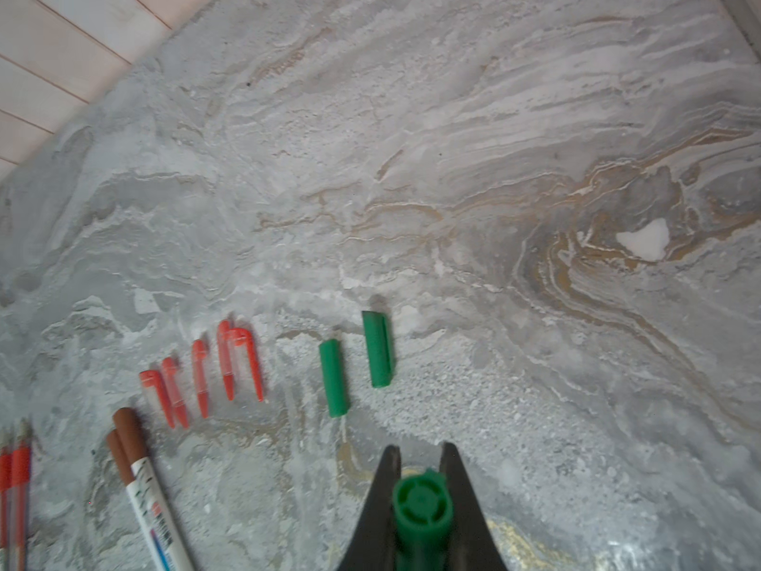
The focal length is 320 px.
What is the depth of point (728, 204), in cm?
14.3
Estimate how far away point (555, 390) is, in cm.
15.9
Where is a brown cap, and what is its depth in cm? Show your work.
Location: (113, 441)
Edge pixels: (110, 432), (130, 482)
Size in the image = √((130 − 110)² + (482 − 432)²) = 54 px
Actual size ≈ 4.0 cm
Distance = focal length × actual size ÷ size in the image = 320 × 4.0 ÷ 54 = 23.7 cm
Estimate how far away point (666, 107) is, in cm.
15.6
